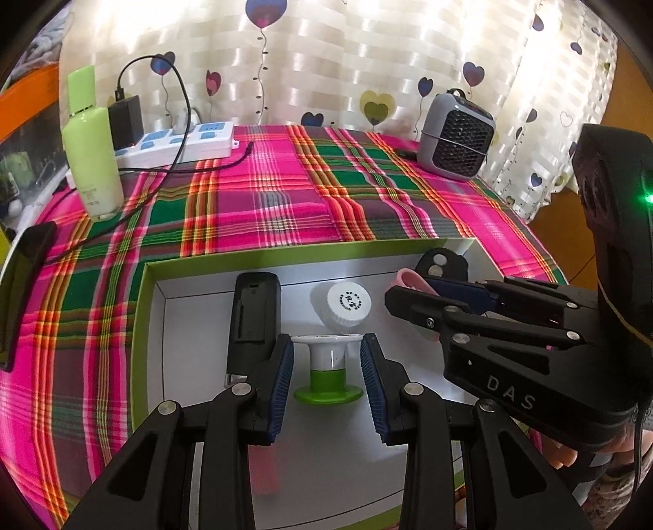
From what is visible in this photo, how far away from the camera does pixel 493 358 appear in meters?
0.068

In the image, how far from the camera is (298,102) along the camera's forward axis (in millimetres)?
350

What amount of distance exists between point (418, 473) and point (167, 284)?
0.492 ft

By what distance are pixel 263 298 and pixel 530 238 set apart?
1.320 feet

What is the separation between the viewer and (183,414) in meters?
0.064

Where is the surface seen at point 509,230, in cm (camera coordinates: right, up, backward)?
(26.7, 6.8, -29.0)

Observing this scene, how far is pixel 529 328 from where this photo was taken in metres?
0.076

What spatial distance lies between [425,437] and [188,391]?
0.115 m

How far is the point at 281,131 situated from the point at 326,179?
6.14 inches

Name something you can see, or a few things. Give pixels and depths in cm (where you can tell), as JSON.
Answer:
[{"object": "open box", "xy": [141, 326], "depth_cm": 9.7}, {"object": "black remote", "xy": [255, 314], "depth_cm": 12.3}, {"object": "grey fan heater", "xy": [455, 137], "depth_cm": 27.9}, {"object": "black charger", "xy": [127, 120]}, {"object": "green bottle", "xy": [92, 159]}, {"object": "small spool", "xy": [329, 369], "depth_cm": 10.4}]

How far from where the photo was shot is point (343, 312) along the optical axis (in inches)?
5.36

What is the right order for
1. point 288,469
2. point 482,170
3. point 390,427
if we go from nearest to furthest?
point 390,427 < point 288,469 < point 482,170

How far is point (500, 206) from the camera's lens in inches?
13.18

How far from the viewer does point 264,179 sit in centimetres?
23.7

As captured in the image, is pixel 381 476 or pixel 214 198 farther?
pixel 214 198

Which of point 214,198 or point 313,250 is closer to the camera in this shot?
point 313,250

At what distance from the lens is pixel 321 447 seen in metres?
0.106

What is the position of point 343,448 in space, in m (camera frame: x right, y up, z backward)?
(0.009, -0.088, -0.107)
